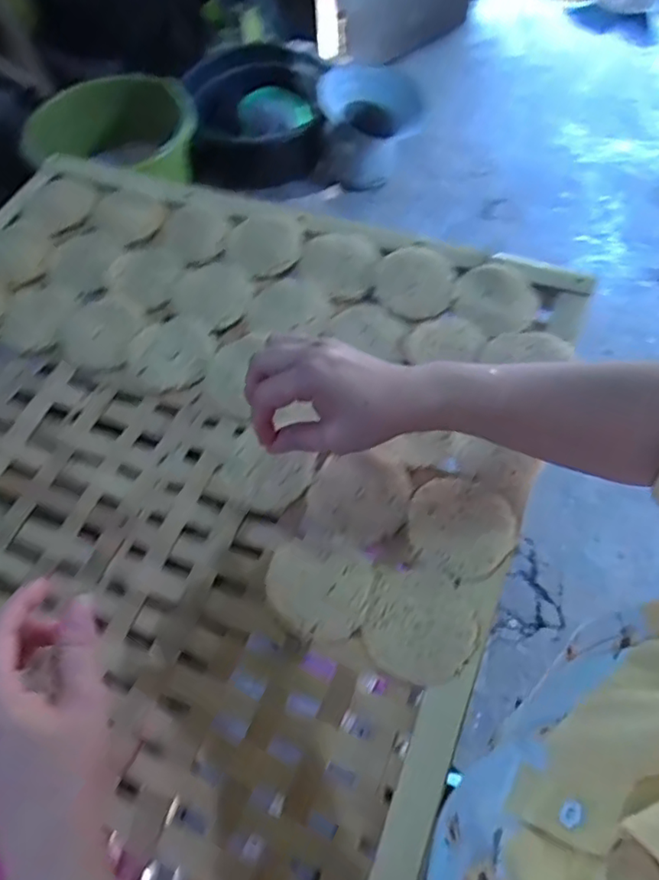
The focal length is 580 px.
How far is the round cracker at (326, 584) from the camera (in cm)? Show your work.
Edges: (264, 584), (373, 584)
True size ≈ 8.1 cm
Size in the image = 373 - 264 = 109 px
Distance from the camera = focal length * true size / size in the image = 580 * 8.1 / 109 = 43.1 cm
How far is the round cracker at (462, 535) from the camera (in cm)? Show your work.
Edges: (407, 528), (517, 528)
True size ≈ 8.4 cm
Size in the image = 517 - 407 = 110 px
Distance from the camera = focal length * true size / size in the image = 580 * 8.4 / 110 = 44.3 cm
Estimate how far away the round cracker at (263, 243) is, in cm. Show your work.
Edges: (226, 247), (301, 247)
True size ≈ 7.5 cm
Size in the image = 301 - 226 = 75 px
Distance from the camera = focal length * true size / size in the image = 580 * 7.5 / 75 = 58.0 cm
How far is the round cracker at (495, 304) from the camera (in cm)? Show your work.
Edges: (453, 300), (539, 300)
True size ≈ 8.2 cm
Size in the image = 539 - 453 = 86 px
Distance from the camera = focal length * true size / size in the image = 580 * 8.2 / 86 = 55.3 cm
